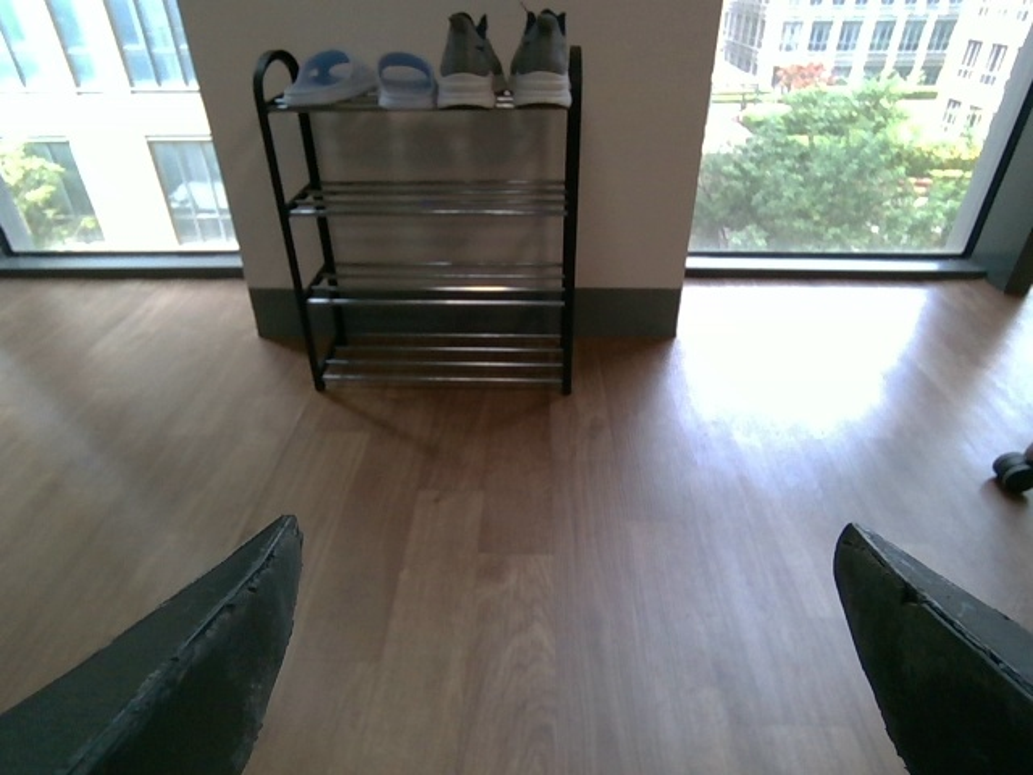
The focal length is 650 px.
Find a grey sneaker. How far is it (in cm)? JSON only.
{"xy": [539, 71], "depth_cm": 98.6}
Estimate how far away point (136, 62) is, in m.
1.54
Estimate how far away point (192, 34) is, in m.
1.14
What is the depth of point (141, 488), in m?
1.01
